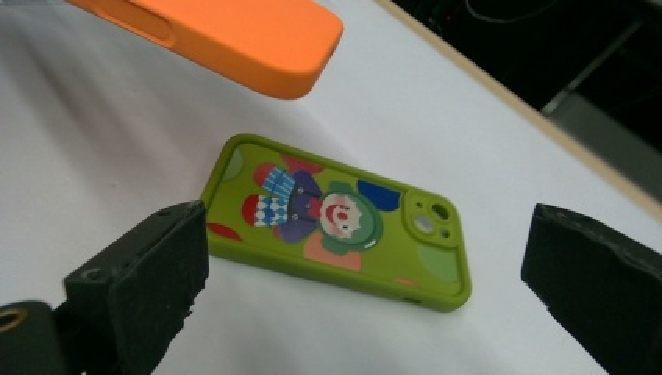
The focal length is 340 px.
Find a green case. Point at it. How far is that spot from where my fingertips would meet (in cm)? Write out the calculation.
Where the fingertips would meet: at (358, 207), depth ≈ 11.2 cm
Green case: at (311, 219), depth ≈ 18.0 cm
Forward = object depth - fingertip depth = 18.0 - 11.2 = 6.8 cm
Right of the fingertips ≈ -1.9 cm
Down from the fingertips ≈ 1.1 cm
Total distance = √(forward² + right² + down²) = √(6.8² + (-1.9)² + 1.1²) = 7.1 cm
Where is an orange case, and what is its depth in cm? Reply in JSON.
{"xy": [263, 41], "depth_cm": 10.6}
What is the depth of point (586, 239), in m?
0.071
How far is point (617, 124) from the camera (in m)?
1.365
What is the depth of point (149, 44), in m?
0.241
